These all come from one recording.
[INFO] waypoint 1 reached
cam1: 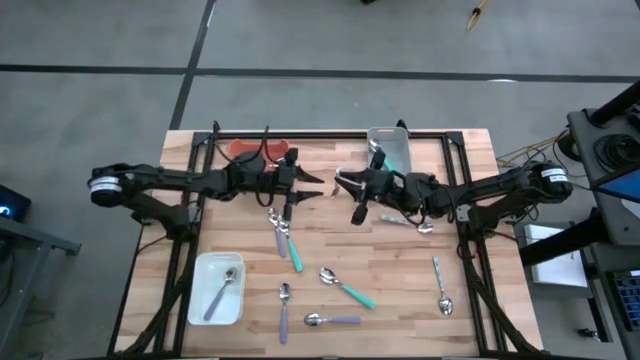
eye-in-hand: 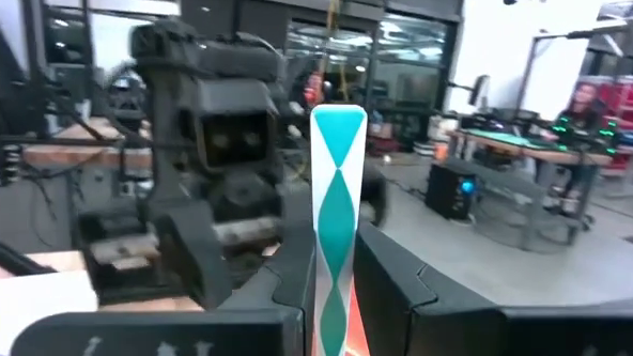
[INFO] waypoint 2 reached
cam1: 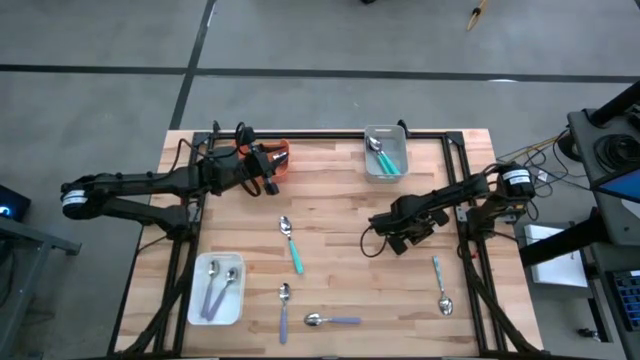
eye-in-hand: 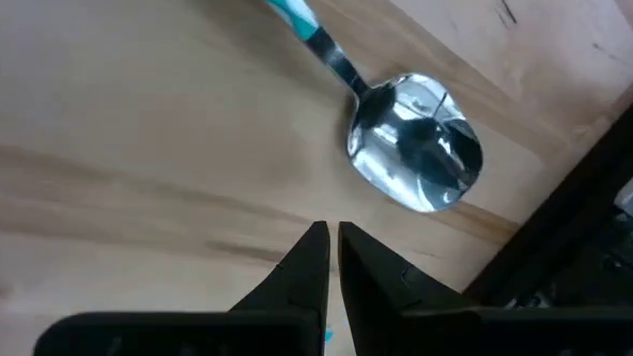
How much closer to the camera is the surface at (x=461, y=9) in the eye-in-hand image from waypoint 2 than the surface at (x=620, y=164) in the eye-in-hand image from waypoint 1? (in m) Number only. 4.88
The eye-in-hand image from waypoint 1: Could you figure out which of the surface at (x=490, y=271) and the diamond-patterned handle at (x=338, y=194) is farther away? surface at (x=490, y=271)
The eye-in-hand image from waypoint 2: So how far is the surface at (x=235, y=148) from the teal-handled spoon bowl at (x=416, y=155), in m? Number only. 0.06
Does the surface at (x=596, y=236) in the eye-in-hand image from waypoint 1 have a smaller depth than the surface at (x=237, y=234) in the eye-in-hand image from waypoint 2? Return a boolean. False
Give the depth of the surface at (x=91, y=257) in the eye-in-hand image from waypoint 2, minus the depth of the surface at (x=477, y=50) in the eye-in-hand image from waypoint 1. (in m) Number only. -4.47
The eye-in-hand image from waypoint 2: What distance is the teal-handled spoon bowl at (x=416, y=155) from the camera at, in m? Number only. 0.11
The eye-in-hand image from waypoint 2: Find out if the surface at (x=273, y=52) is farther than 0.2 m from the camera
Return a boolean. False
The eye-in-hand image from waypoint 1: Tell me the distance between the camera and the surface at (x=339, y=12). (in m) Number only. 4.47
